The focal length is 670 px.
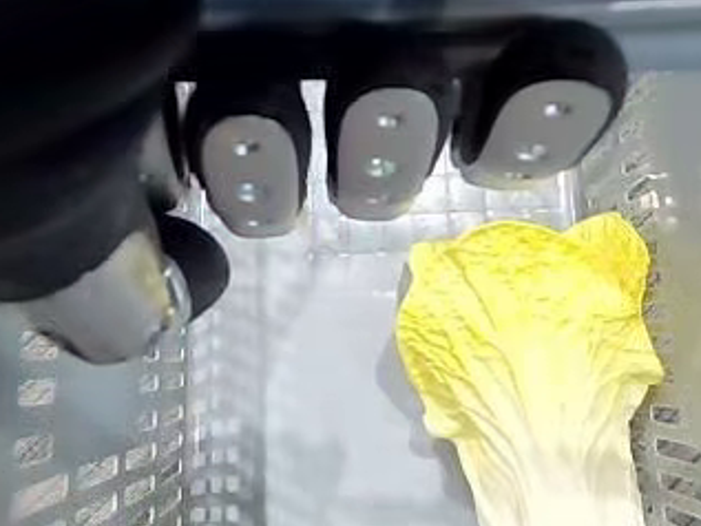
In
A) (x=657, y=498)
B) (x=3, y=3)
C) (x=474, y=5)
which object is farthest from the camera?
(x=657, y=498)

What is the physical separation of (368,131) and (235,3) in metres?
0.023

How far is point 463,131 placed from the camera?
0.328ft

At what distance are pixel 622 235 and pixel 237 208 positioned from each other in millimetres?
220

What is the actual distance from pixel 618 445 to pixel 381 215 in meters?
0.206

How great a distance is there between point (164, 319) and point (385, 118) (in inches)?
1.69

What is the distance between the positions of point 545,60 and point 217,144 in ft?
0.134

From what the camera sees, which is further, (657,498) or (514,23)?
(657,498)

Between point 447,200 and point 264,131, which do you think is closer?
point 264,131

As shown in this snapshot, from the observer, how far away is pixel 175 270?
98 mm

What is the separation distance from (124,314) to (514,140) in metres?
0.057

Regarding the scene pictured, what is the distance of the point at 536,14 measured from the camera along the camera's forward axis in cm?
8.2

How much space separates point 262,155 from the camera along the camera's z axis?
0.287ft

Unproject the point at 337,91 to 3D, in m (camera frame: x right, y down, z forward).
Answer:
(-0.002, -0.022, 0.084)

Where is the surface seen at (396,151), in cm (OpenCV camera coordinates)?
(0.6, -1.5, 9.1)

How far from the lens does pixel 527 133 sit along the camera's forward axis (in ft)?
0.300

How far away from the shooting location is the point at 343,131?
87 mm

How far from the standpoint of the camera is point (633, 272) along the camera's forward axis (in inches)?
10.98

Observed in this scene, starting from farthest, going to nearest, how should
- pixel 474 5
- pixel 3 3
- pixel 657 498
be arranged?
pixel 657 498
pixel 474 5
pixel 3 3

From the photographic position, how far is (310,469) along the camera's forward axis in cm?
30.9

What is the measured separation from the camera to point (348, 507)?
1.008 feet

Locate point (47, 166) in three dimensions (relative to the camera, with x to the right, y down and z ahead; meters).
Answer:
(-0.026, -0.008, 0.054)
